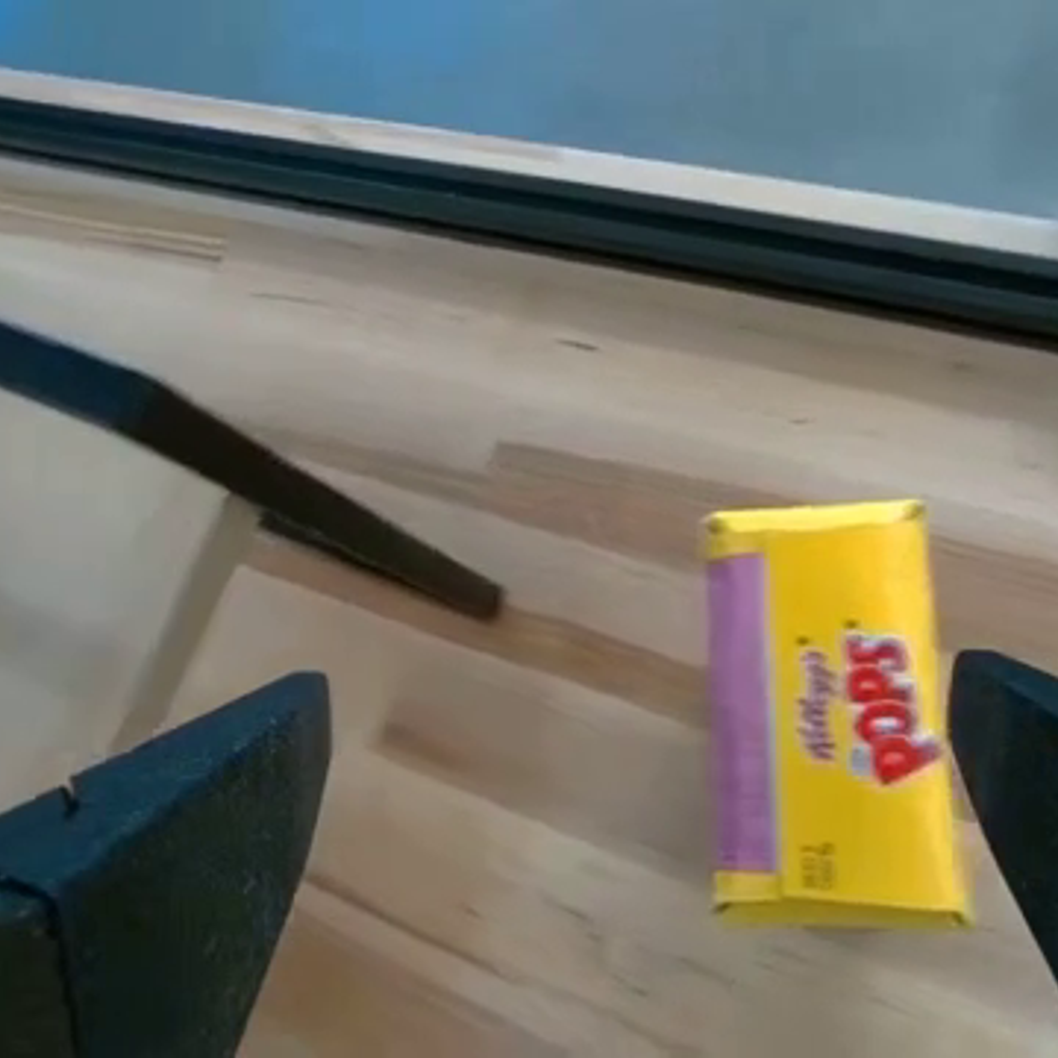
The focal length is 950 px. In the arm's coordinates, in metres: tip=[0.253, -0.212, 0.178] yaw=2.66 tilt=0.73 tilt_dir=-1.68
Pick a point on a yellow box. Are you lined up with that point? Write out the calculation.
Yellow box: at (830, 747)
Going straight down, the gripper lands at: (720, 742)
Offset right in the image ≈ 0.019 m
Offset up in the image ≈ -0.001 m
Image right, in the arm's axes = (cos(yaw), sin(yaw)) = (cos(2.66), sin(2.66)) = (-0.886, 0.463)
Image up, in the arm's axes = (-sin(yaw), cos(yaw)) = (-0.463, -0.886)
Move = offset right · image right + offset up · image up = 0.019 · (-0.886, 0.463) + (-0.001) · (-0.463, -0.886) = (-0.016, 0.010) m
New position = tip + move = (0.253, -0.212) + (-0.016, 0.010) = (0.237, -0.202) m
Length of the move = √((-0.016)² + 0.010²) = 0.019 m
Lined up (within 0.02 m)? 0.019 < 0.02, so yes
